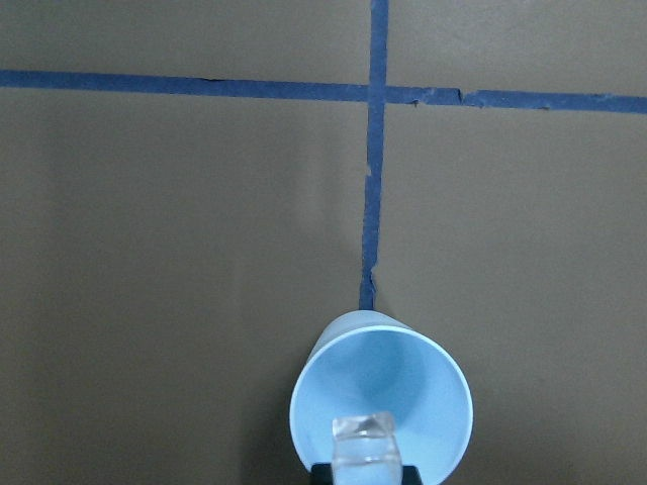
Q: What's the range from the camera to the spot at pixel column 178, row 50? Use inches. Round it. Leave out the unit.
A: 11
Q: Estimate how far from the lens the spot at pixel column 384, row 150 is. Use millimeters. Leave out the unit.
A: 272
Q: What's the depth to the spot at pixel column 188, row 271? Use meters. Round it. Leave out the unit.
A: 0.28
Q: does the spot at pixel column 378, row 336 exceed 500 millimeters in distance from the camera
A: No.
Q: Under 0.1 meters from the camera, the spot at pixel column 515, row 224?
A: No.
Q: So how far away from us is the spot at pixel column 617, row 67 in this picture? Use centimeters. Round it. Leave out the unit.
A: 27
